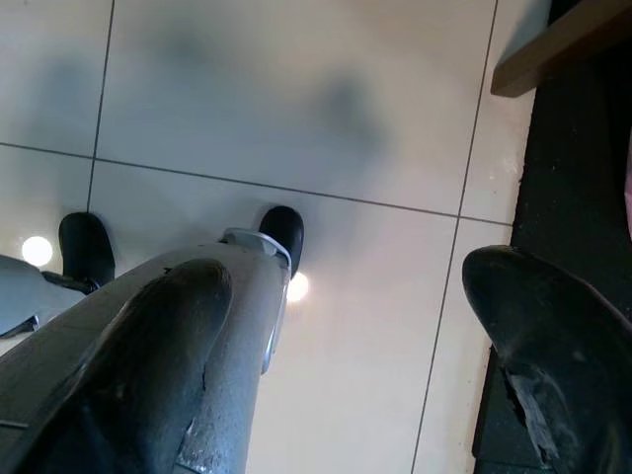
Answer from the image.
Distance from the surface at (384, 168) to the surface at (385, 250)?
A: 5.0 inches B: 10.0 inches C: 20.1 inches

A: 5.0 inches

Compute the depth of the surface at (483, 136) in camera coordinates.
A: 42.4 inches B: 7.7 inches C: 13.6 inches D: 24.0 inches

D: 24.0 inches

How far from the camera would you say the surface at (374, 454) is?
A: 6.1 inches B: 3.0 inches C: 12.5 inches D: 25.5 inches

D: 25.5 inches

